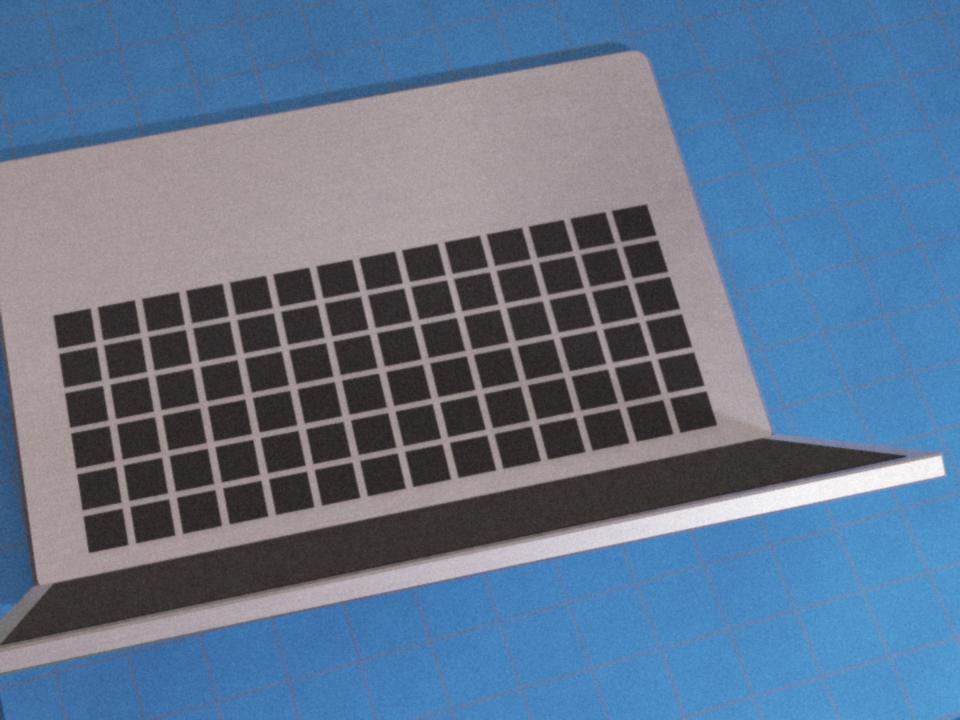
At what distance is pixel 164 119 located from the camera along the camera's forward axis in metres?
0.884

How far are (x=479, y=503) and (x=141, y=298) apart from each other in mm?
185

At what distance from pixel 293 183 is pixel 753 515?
0.326 m

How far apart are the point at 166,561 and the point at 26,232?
17.6 cm

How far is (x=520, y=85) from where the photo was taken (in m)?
0.883

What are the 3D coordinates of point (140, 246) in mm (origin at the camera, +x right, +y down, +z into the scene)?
(-148, -49, 838)

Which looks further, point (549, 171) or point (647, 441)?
point (549, 171)

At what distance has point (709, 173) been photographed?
87.7cm

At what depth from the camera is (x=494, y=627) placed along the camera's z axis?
774 millimetres

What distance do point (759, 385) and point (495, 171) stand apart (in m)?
0.153

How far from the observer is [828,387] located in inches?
32.59

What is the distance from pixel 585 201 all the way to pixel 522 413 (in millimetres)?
109

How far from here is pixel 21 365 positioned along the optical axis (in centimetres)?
81.0

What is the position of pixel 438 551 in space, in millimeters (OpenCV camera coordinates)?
(-13, 60, 607)

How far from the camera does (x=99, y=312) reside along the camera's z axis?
82.2cm

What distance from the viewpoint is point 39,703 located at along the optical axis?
2.477 ft

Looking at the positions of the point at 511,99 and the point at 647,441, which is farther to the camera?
the point at 511,99

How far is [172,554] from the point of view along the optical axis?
77.2 cm

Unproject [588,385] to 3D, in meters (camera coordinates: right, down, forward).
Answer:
(0.046, 0.011, 0.811)

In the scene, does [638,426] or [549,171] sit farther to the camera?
[549,171]

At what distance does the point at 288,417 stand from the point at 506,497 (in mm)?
108
